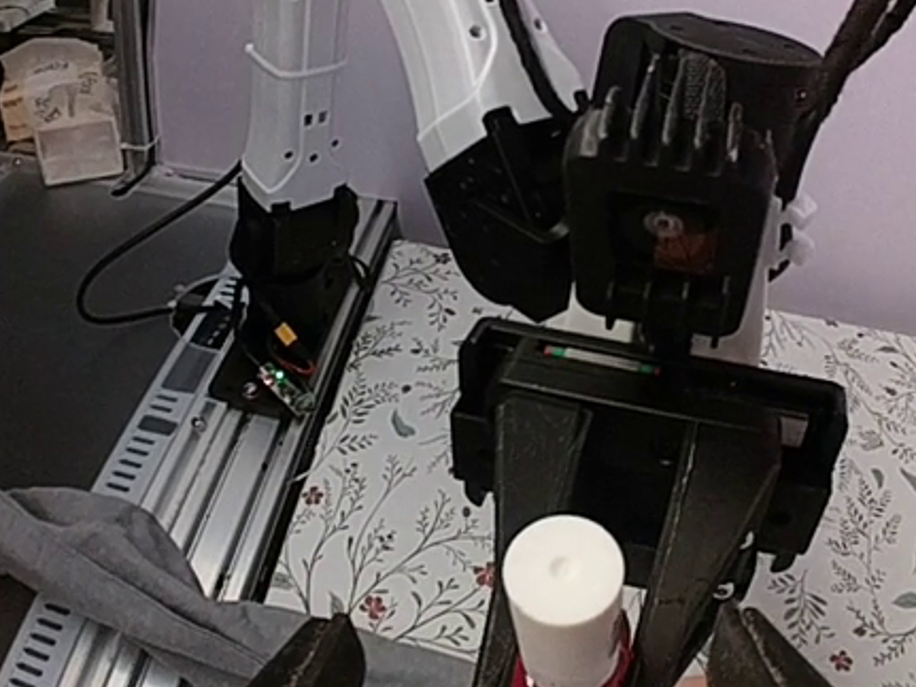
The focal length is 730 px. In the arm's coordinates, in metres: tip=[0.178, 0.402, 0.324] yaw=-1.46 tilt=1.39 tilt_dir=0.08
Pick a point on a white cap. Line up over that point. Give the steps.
White cap: at (564, 568)
Going straight down, the gripper lands at: (531, 649)
Gap right in the picture ≈ 0.000 m
Gap up in the picture ≈ 0.003 m
Picture right, in the arm's axes = (cos(yaw), sin(yaw)) = (cos(-1.46), sin(-1.46)) = (0.111, -0.994)
Picture up, in the arm's axes = (-sin(yaw), cos(yaw)) = (0.994, 0.111)
Move = gap right × picture right + gap up × picture up = 0.000 × (0.111, -0.994) + 0.003 × (0.994, 0.111) = (0.003, 0.000) m
New position = tip + move = (0.178, 0.402) + (0.003, 0.000) = (0.181, 0.402) m
Distance to move = √(0.003² + 0.000²) = 0.003 m
Lined up before moving (within 0.02 m)? 0.003 < 0.02, so yes
